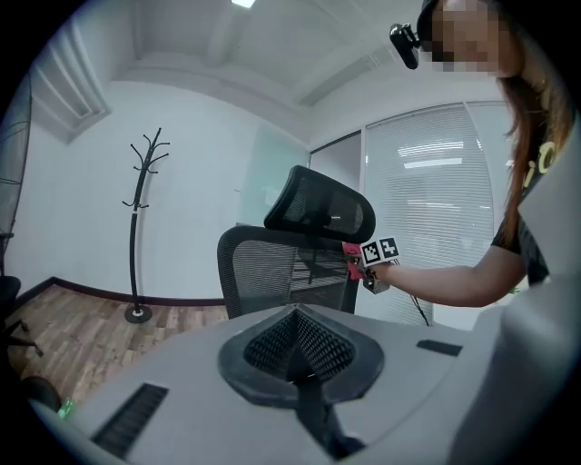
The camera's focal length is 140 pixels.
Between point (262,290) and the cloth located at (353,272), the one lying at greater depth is the cloth located at (353,272).
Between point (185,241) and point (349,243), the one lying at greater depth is point (185,241).
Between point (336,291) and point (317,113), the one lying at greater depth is point (317,113).
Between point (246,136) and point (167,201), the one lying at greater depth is point (246,136).
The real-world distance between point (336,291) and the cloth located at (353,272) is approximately 96 mm.
